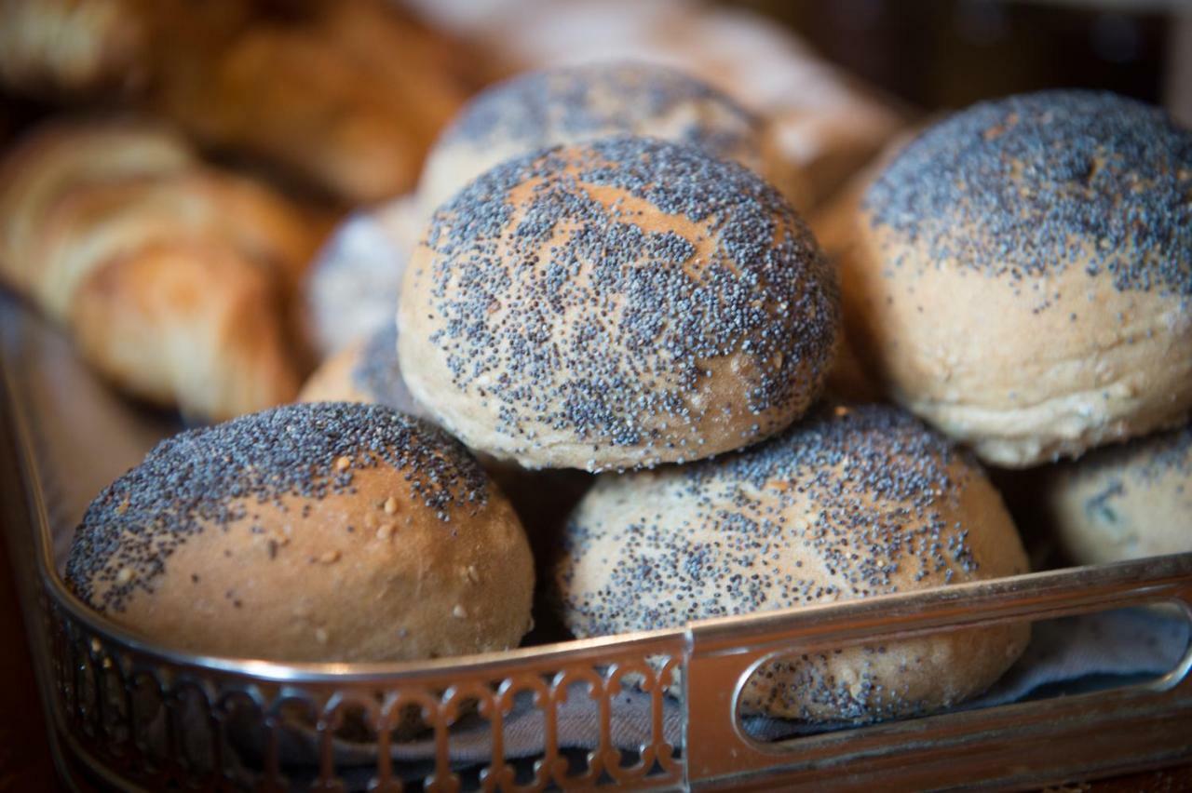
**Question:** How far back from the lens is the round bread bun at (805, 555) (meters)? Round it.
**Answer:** About 0.32 m.

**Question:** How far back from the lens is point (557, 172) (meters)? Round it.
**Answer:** About 0.34 m.

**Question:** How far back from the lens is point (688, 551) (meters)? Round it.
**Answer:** About 0.33 m.

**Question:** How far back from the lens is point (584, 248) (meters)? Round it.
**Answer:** About 0.32 m.

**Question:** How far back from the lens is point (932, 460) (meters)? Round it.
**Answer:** About 0.34 m.

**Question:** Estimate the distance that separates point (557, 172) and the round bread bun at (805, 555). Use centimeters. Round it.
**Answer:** About 9 cm.

